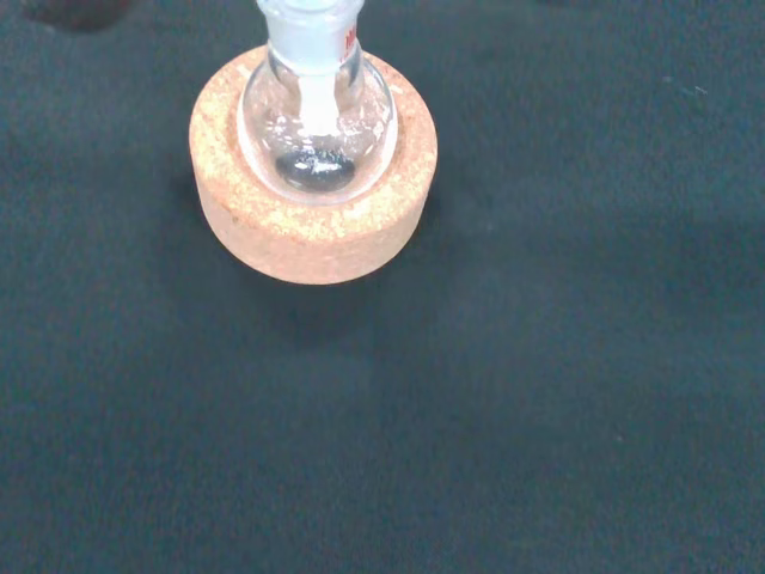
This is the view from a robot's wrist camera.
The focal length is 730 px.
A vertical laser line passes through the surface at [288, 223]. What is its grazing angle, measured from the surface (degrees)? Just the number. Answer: 85
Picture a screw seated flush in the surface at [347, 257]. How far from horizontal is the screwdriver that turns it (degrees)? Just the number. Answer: 2
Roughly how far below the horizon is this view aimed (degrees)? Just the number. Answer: 64
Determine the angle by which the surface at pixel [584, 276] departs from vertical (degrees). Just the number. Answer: 90
